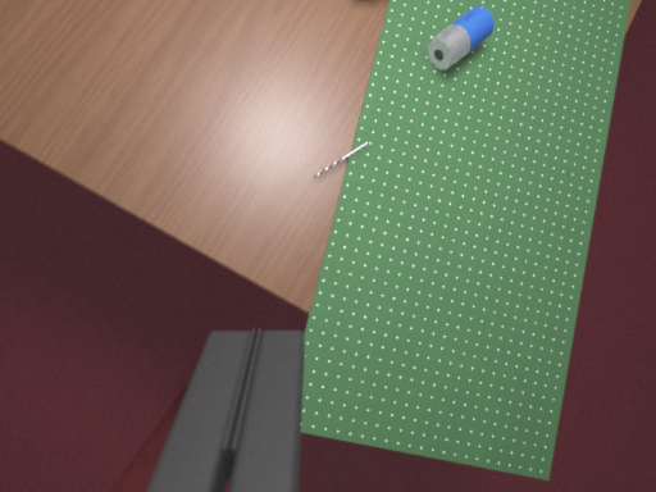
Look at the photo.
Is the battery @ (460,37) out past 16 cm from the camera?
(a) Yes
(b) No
(a)
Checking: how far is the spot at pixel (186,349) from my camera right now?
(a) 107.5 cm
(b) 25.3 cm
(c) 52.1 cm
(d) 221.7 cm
(a)
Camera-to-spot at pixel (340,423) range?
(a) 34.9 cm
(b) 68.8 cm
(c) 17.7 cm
(a)
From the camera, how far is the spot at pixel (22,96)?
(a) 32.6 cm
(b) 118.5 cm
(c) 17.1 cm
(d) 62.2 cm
(a)
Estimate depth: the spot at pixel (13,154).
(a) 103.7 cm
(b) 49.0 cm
(a)
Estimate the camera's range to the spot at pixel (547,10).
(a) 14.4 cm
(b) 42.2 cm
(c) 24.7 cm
(b)
